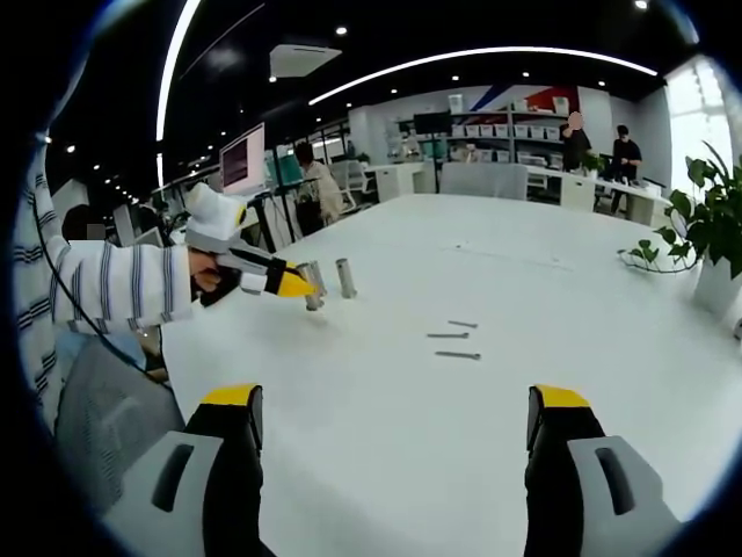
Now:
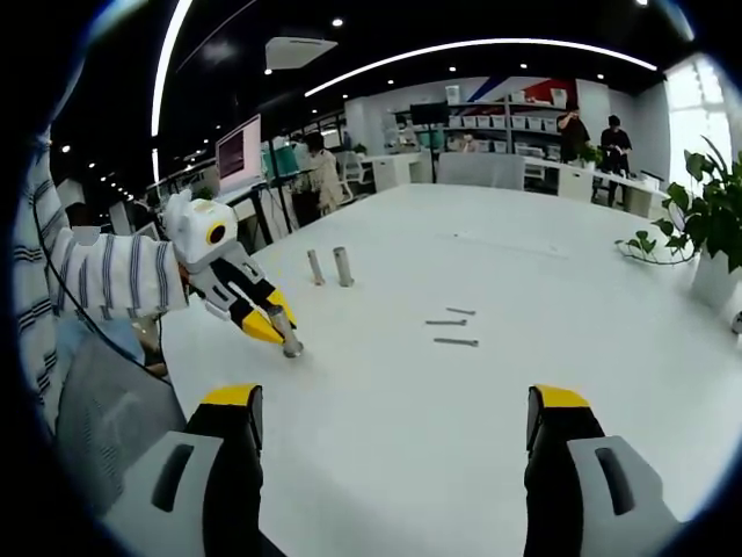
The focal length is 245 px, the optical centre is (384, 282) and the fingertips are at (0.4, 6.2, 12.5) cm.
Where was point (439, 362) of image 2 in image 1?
[440, 374]
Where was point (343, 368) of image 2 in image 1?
[345, 378]
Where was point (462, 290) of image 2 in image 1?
[463, 301]
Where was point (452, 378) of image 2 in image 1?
[453, 391]
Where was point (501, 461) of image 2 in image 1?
[500, 469]
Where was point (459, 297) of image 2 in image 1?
[461, 309]
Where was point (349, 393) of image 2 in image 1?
[350, 403]
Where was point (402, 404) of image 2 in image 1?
[403, 416]
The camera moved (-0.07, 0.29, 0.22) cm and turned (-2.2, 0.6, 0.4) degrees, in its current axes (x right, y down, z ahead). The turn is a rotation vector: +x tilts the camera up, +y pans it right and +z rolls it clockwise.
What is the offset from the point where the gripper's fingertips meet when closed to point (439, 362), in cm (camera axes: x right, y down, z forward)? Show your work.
In image 1: (440, 374)
Lens distortion: small
Without the rotation = (440, 374) rotated by (2.2, -0.6, -0.4) degrees = (437, 363)
Parallax in x = 437 - 439 = -2 px, too small to triangulate
Depth: about 24.7 cm
Right of the camera: about 5.8 cm
Down from the camera: about 8.6 cm
Offset = (right, down, depth) - fingertips = (5.8, 8.6, 24.7) - (0.4, 6.2, 12.5) = (5.4, 2.4, 12.2) cm
Between the fingers? no
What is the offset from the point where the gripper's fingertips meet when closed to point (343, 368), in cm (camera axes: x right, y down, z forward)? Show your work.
In image 1: (345, 378)
Lens distortion: small
Without the rotation = (345, 378) rotated by (2.2, -0.6, -0.4) degrees = (344, 368)
Parallax in x = 344 - 343 = 1 px, too small to triangulate
Depth: about 25.8 cm
Right of the camera: about -4.5 cm
Down from the camera: about 9.5 cm
Offset = (right, down, depth) - fingertips = (-4.5, 9.5, 25.8) - (0.4, 6.2, 12.5) = (-4.9, 3.3, 13.3) cm
Between the fingers? no
